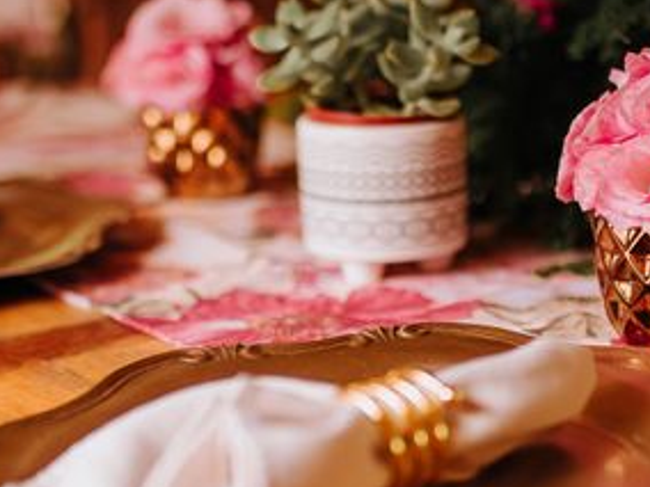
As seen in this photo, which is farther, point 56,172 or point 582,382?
point 56,172

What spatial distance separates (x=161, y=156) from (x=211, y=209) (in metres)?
0.07

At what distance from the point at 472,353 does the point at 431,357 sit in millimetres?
21

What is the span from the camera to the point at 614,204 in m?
0.73

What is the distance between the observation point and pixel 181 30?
124 centimetres

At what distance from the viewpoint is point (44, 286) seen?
1.01m

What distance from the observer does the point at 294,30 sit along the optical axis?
97 cm

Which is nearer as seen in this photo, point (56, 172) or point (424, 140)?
point (424, 140)

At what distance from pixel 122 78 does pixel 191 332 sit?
16.9 inches

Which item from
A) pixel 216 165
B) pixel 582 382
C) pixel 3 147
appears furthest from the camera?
pixel 3 147

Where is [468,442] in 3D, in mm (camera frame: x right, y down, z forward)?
(55, 76, 520)

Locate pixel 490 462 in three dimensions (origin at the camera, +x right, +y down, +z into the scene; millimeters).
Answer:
(67, 89, 548)

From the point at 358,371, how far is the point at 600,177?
176mm

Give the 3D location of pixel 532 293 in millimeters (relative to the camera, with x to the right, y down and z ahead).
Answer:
(141, 34, 926)

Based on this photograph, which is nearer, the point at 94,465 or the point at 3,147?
the point at 94,465

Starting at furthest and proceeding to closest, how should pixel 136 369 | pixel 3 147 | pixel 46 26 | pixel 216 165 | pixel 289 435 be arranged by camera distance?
1. pixel 46 26
2. pixel 3 147
3. pixel 216 165
4. pixel 136 369
5. pixel 289 435

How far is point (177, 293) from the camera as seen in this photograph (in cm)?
97

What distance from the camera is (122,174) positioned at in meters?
1.40

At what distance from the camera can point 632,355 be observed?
67cm

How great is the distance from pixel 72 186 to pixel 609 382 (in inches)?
32.5

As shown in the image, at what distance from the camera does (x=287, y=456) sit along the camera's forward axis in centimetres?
46

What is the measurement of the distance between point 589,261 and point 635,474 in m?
0.46

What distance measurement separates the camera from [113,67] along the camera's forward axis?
1.25m
